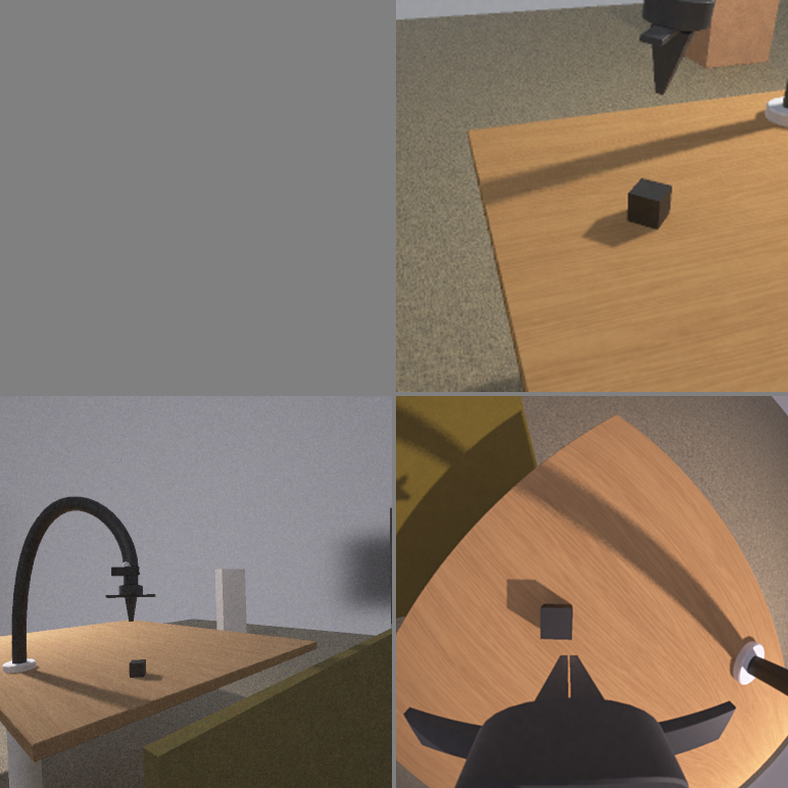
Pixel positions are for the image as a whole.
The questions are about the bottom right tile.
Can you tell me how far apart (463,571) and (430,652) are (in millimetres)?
152

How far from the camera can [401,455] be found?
224 millimetres

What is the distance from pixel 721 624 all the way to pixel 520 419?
769 millimetres

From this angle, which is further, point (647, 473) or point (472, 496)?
point (472, 496)

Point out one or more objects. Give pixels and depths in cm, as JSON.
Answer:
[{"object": "block", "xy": [556, 621], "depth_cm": 23.0}]

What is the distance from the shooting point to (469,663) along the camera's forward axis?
25.4 cm

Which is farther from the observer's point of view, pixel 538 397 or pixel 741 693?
pixel 538 397

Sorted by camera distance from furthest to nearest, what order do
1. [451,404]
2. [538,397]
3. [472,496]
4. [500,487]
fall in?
[538,397], [500,487], [472,496], [451,404]

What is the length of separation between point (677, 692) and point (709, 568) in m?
0.215

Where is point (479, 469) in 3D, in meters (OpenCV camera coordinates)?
(-0.366, -0.420, 0.517)

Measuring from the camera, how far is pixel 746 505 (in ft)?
3.325

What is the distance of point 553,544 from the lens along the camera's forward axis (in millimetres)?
261

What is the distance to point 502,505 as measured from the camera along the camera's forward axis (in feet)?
0.810

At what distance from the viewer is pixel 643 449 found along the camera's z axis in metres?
0.270

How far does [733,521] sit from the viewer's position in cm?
99.8

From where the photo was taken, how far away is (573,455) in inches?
10.06

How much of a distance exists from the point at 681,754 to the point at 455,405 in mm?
957

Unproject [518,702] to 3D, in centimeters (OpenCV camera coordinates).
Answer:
(-11.1, 17.6, 26.7)
